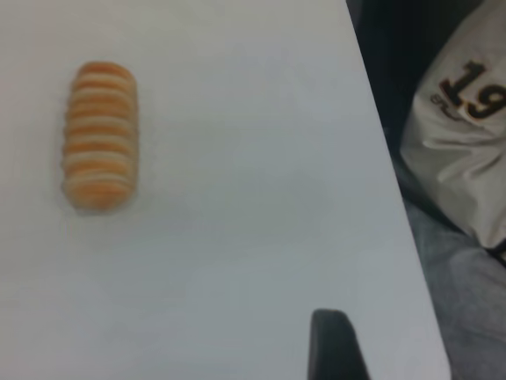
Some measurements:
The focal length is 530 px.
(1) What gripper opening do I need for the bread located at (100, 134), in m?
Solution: About 0.063 m.
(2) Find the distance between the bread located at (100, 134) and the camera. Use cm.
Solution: 45.8 cm from the camera.
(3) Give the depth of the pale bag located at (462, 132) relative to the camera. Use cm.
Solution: It's 66.2 cm away.
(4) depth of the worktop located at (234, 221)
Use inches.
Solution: Approximately 19.2 in.
